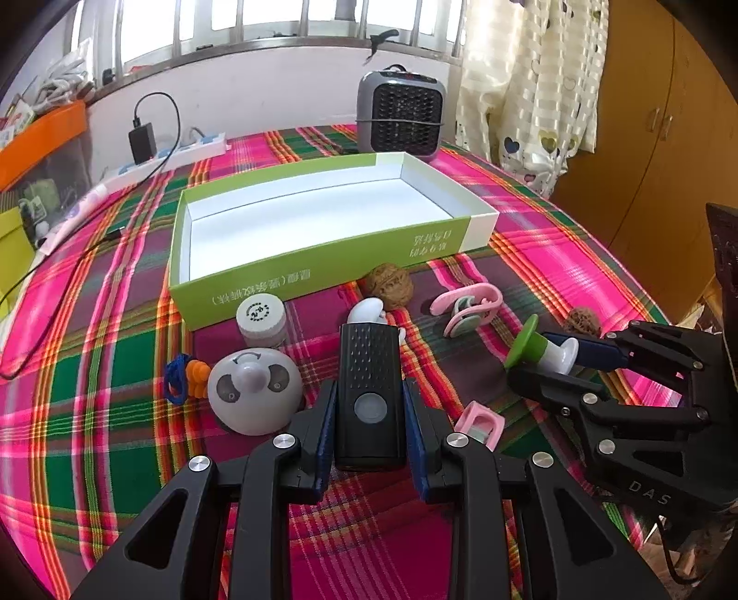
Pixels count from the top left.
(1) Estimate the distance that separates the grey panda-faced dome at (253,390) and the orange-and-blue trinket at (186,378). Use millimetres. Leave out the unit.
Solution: 36
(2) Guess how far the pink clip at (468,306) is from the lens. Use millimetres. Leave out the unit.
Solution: 166
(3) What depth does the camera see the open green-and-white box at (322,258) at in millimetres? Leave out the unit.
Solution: 159
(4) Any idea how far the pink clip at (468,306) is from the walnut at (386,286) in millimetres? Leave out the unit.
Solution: 53
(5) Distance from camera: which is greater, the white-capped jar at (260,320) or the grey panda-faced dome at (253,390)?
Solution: white-capped jar
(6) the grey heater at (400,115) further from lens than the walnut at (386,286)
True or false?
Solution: True.
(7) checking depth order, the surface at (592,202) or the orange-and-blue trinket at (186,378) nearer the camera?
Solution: orange-and-blue trinket at (186,378)
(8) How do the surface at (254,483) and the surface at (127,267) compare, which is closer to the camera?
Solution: surface at (254,483)
